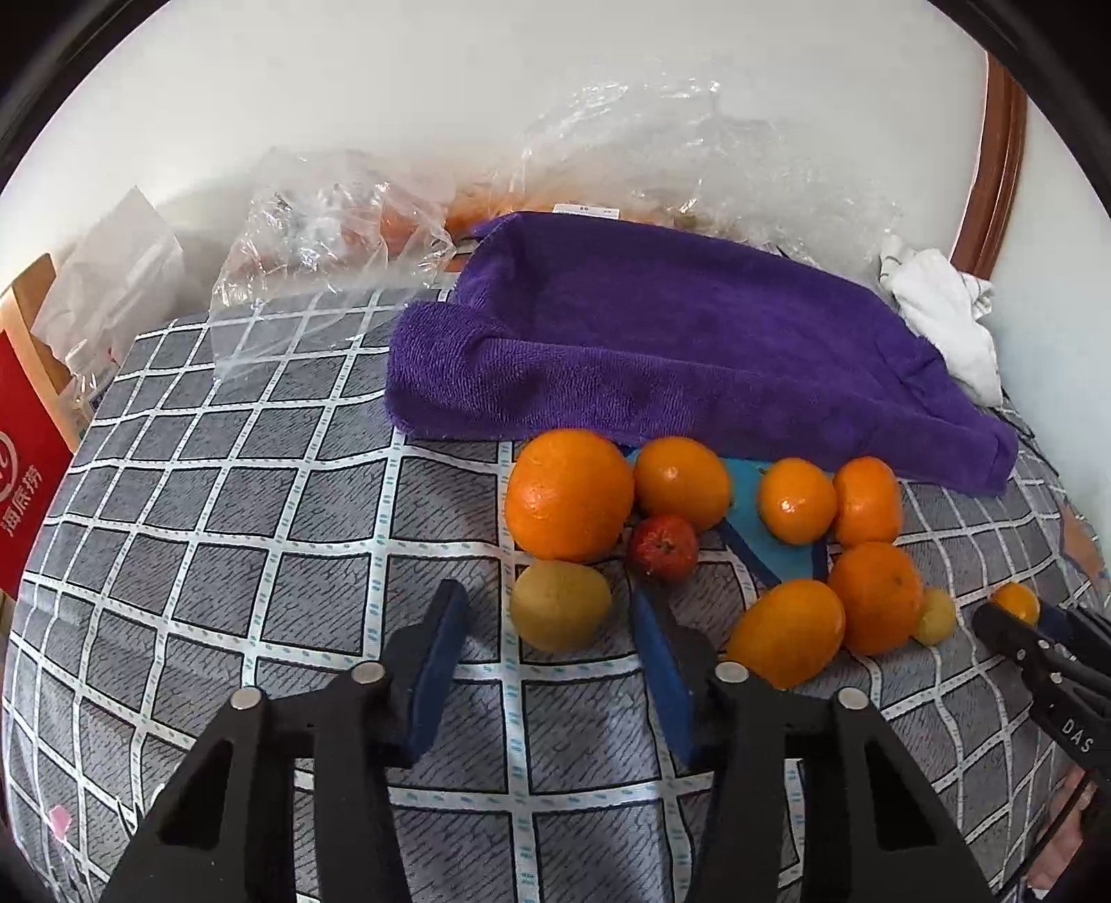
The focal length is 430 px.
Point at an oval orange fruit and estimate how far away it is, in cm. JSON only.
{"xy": [569, 493], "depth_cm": 11.5}
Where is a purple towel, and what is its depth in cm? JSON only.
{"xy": [634, 333], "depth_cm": 22.5}
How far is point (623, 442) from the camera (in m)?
0.170
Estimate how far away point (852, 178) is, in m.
0.328
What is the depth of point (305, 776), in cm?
8.2
